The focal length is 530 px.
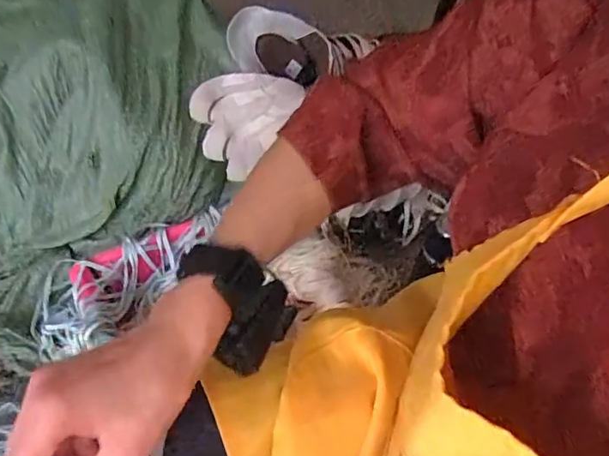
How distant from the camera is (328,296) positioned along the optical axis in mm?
821

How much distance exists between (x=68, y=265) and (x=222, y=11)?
564 millimetres

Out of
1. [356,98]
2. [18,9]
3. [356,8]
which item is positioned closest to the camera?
[356,98]

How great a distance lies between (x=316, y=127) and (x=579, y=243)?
0.184 meters

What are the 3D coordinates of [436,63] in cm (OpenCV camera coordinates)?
(7.8, -9.9, 33.6)

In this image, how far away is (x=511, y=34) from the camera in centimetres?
29.5

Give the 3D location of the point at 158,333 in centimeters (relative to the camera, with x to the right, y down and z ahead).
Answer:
(-8.7, 6.2, 30.2)

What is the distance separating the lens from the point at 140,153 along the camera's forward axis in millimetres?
834

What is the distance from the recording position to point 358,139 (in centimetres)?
37.2

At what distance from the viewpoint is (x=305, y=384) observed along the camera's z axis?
0.385m

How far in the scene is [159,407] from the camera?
0.292 metres

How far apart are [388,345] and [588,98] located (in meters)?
0.212

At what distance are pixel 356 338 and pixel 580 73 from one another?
0.752ft

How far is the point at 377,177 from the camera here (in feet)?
1.331

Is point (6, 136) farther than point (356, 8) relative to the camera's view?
No

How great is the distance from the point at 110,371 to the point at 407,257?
0.751 m

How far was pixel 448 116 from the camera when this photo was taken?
33.7 centimetres

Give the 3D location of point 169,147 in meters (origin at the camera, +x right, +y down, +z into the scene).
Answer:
(-0.219, -0.131, 0.841)

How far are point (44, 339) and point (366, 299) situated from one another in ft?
1.779

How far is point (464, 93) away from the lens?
0.327 meters

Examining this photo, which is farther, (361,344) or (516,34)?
(361,344)

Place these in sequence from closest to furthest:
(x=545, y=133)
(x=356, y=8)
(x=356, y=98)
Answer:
(x=545, y=133), (x=356, y=98), (x=356, y=8)

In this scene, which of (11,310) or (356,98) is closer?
(356,98)
